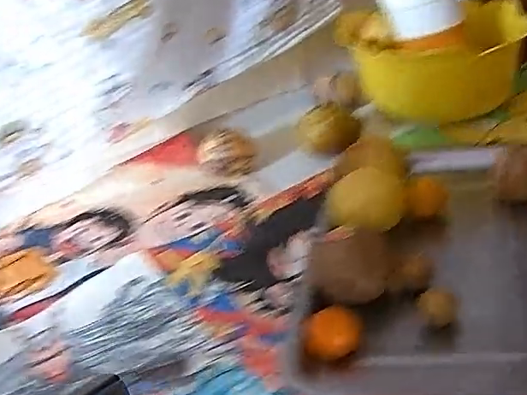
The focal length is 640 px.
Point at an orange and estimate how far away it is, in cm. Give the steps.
Position in the image: (331, 333)
Endpoints: (303, 333), (361, 333)
Size in pixels = 361 - 303 = 58 px
Physical size ≈ 3.8 cm
Depth = focal length * physical size / size in pixels = 640 * 3.8 / 58 = 41.9 cm
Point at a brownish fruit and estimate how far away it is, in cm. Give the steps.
Position in the image: (351, 263)
Endpoints: (310, 262), (388, 271)
Size in pixels = sqrt((388 - 310)^2 + (271 - 262)^2) = 79 px
Physical size ≈ 5.4 cm
Depth = focal length * physical size / size in pixels = 640 * 5.4 / 79 = 43.7 cm
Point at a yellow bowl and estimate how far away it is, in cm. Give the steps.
Position in the image: (422, 85)
Endpoints: (357, 71), (520, 55)
Size in pixels = sqrt((520 - 357)^2 + (71 - 55)^2) = 164 px
Physical size ≈ 17.2 cm
Depth = focal length * physical size / size in pixels = 640 * 17.2 / 164 = 67.1 cm
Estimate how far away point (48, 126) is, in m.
0.53
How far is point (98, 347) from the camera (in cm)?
43.5
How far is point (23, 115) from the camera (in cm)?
50.2
